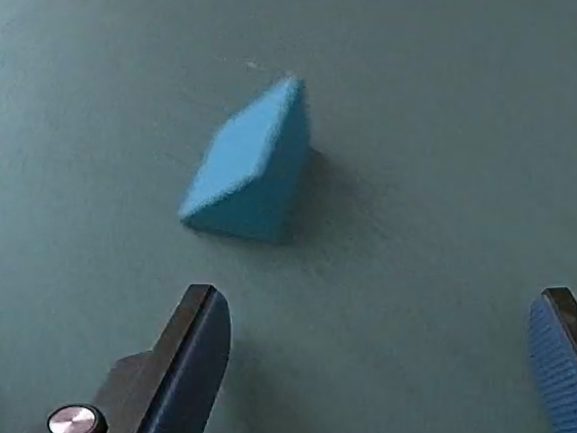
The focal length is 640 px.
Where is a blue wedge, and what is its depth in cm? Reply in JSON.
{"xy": [256, 171], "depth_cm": 12.3}
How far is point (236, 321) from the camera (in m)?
0.132
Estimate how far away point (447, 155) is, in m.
0.156
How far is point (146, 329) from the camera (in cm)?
13.1
